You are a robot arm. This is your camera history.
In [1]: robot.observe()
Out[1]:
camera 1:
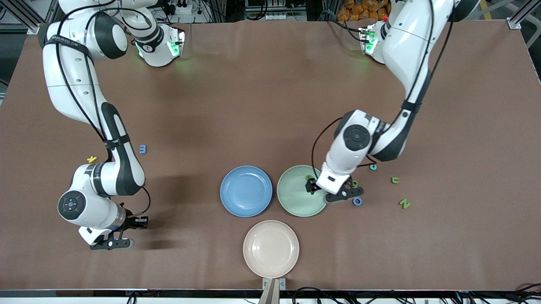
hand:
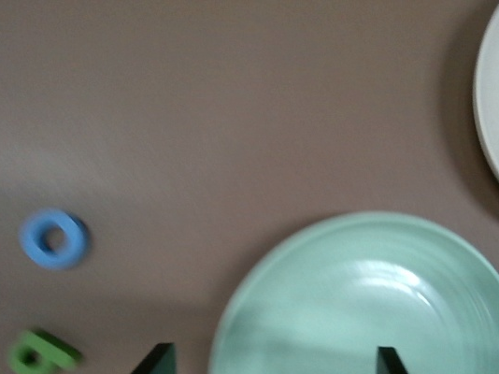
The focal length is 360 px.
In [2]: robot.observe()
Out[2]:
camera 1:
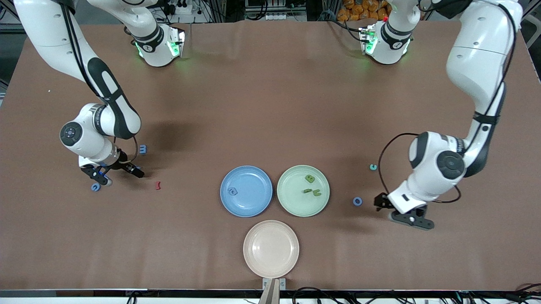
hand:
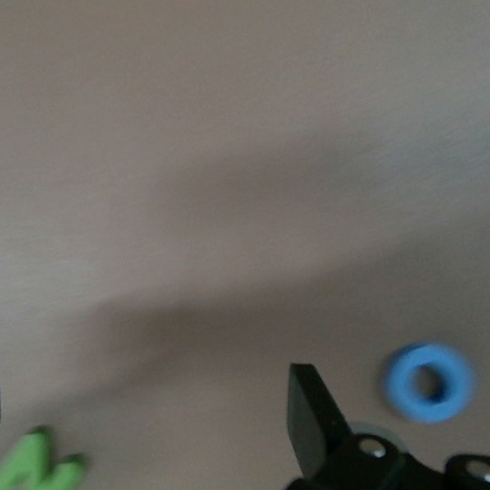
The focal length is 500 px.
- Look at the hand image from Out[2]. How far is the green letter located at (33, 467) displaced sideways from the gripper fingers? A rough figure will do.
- 5 cm left
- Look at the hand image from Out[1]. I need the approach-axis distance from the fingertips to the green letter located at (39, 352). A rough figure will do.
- 4 cm
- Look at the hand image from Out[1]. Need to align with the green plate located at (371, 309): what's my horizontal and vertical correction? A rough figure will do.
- 6 cm right, then 1 cm up
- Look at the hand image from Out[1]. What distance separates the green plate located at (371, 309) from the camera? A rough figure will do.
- 23 cm
